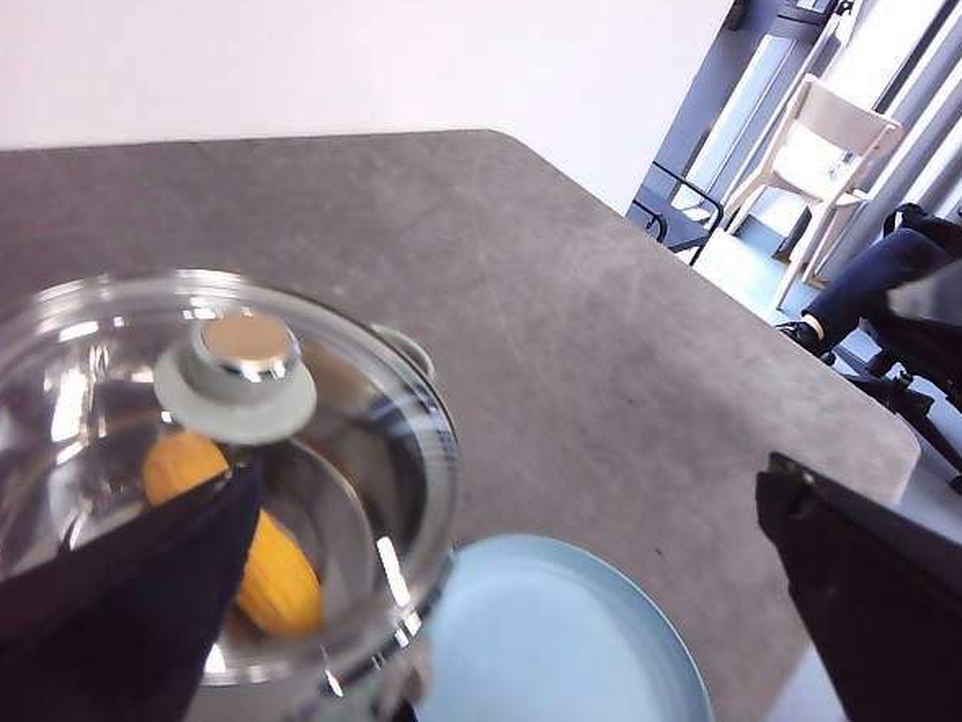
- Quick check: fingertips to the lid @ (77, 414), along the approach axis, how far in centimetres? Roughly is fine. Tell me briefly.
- Around 24 cm to go.
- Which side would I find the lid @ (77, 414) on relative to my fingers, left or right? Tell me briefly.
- Left, I think.
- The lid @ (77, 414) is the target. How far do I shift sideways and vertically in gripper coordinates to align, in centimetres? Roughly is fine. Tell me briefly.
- Go 23 cm to the left and 11 cm down.
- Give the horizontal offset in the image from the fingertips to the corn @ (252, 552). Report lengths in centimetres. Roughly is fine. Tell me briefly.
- Maybe 3 cm to the left.
